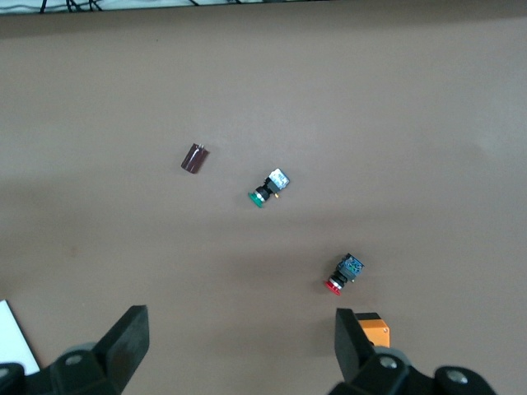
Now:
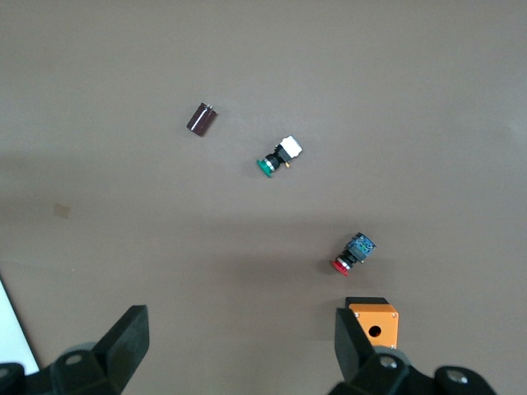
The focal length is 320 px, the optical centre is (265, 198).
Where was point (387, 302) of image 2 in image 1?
[379, 317]
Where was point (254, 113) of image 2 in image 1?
[242, 149]
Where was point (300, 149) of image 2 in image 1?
[287, 180]
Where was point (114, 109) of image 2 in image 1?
[112, 153]
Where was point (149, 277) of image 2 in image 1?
[154, 307]
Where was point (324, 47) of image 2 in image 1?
[304, 85]
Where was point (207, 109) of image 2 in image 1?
[199, 148]
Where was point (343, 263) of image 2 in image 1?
[335, 283]
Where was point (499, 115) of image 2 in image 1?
[470, 137]
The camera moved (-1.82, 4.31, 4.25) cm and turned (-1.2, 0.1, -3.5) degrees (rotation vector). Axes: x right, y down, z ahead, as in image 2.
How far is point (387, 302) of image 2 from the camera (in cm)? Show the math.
In image 1: (379, 317)
Lens distortion: small
Corrected for the turn = (379, 317) rotated by (1.2, -0.1, 3.5) degrees = (370, 316)
Parallax in x = 370 - 387 = -17 px
Pixels from centre = 370 - 265 = 105 px
Depth = (focal length × move right - pixels from centre × move ahead) / parallax = (320 × (-1.82) - 105 × 4.25) / (-17) = (-582.4 - 446.25) / (-17) = -1028.65 / (-17) = 60.5 cm
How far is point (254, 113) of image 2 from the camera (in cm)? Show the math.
In image 1: (242, 149)
Lens distortion: small
Corrected for the turn = (242, 149) rotated by (1.2, -0.1, 3.5) degrees = (245, 141)
Parallax in y = 141 - 113 = 28 px
Pixels from centre = 141 - 198 = -57 px
Depth = (focal length × move down - pixels from centre × move ahead) / parallax = (320 × 4.31 - (-57) × 4.25) / 28 = (1379.2 - (-242.25)) / 28 = 1621.45 / 28 = 57.9 cm
